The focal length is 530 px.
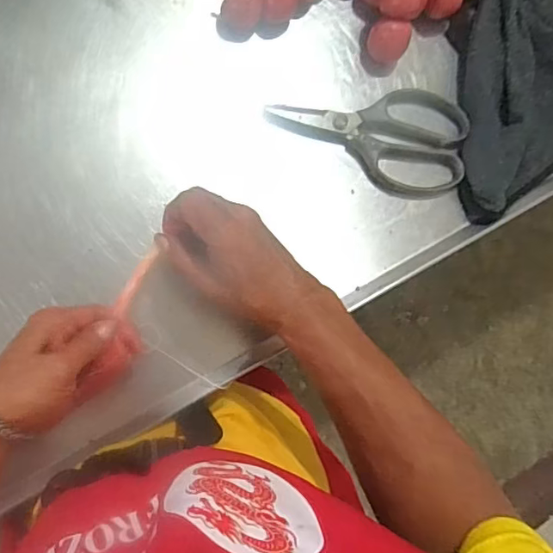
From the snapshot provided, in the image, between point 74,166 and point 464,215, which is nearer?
point 74,166

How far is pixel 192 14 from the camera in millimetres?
504

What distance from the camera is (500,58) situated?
0.542 metres

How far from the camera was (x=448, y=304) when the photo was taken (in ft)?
4.643

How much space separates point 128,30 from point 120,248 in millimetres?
204

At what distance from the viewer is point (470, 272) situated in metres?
1.438

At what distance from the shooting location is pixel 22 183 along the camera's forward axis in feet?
1.478

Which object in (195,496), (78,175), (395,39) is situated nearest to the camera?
(195,496)

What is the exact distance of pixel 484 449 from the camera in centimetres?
141.7

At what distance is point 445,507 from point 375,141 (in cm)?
32.0

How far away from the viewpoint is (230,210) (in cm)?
39.2

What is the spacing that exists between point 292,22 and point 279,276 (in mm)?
268

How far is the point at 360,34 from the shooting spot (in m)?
0.541

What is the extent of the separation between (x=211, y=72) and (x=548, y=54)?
31.7 cm

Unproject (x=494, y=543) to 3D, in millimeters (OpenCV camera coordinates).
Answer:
(126, 160, 331)

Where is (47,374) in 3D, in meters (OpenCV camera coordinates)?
(-0.154, 0.065, 0.327)

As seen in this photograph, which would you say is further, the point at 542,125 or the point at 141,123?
the point at 542,125

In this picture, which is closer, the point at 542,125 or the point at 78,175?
the point at 78,175

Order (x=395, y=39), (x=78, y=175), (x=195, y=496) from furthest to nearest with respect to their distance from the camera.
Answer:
1. (x=395, y=39)
2. (x=78, y=175)
3. (x=195, y=496)

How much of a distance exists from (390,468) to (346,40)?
1.287 feet

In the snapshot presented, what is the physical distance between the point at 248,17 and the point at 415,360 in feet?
3.519

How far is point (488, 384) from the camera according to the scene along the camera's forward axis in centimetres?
143.6

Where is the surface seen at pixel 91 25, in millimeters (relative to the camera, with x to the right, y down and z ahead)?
(-174, -231, 479)
